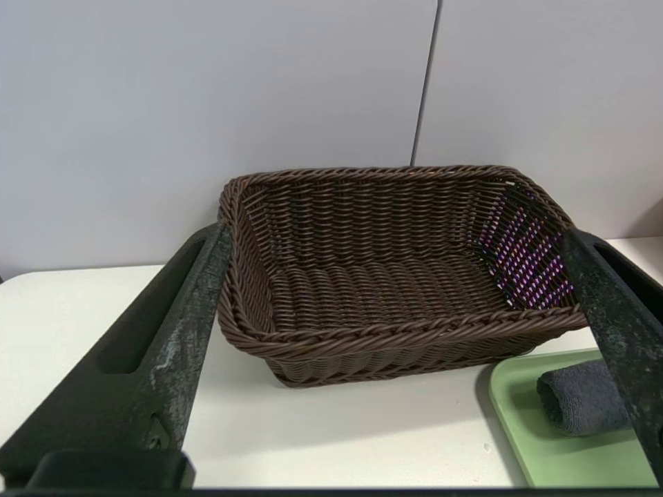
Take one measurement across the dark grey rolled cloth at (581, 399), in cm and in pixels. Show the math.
Physical size ≈ 5.0 cm
Edge pixels: (573, 365), (591, 435)
Size in pixels = √((591 − 573)² + (435 − 365)²) = 72 px
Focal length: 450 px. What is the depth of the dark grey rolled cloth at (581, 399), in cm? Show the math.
Depth = focal length × physical size / size in pixels = 450 × 5.0 / 72 = 31.2 cm
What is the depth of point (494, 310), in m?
0.425
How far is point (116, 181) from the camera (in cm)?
39.0
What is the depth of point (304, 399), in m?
0.352
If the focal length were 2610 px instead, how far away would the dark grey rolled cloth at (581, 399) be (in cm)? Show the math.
Depth = focal length × physical size / size in pixels = 2610 × 5.0 / 72 = 181.2 cm
